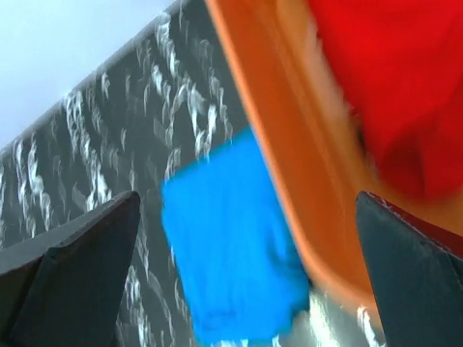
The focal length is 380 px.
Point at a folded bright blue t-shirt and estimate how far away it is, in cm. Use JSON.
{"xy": [232, 249], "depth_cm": 40.6}
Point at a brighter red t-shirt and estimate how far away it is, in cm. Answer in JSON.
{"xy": [420, 50], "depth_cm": 31.0}
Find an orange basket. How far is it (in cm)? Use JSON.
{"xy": [275, 101], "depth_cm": 29.9}
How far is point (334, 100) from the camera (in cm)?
35.5
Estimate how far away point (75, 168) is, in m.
0.61
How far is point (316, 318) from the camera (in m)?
0.40
